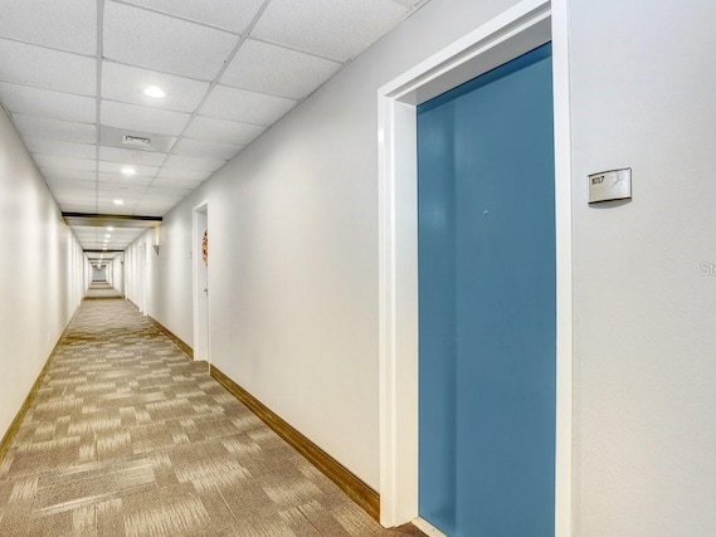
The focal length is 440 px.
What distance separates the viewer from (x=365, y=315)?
7.72 feet

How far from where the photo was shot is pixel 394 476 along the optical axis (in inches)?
83.3

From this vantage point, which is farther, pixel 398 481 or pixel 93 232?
pixel 93 232

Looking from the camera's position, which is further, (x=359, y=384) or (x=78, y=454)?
(x=78, y=454)

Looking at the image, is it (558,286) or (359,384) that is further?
(359,384)

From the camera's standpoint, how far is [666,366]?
1084mm

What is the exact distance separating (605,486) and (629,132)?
38.9 inches

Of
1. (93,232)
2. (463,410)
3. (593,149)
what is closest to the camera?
(593,149)

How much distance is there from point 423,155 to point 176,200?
6.01 meters

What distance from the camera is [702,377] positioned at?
3.34 ft

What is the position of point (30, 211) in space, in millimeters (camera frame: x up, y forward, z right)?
(573, 4540, -3308)

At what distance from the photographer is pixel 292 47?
2.32 meters

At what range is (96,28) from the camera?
2.13 meters

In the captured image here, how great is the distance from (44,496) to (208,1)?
2723mm

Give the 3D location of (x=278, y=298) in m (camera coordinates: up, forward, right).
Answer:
(-0.24, 3.44, -0.62)

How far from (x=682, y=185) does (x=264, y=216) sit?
123 inches

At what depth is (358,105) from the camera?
2.44 metres

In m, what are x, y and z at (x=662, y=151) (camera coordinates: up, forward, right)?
(0.30, 1.08, 0.77)

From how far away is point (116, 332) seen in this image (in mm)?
8719

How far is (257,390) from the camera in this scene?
3927 millimetres

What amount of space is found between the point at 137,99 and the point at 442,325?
2558mm

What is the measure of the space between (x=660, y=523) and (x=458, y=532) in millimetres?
1097

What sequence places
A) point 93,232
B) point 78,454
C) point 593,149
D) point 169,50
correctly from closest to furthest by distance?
point 593,149 < point 169,50 < point 78,454 < point 93,232
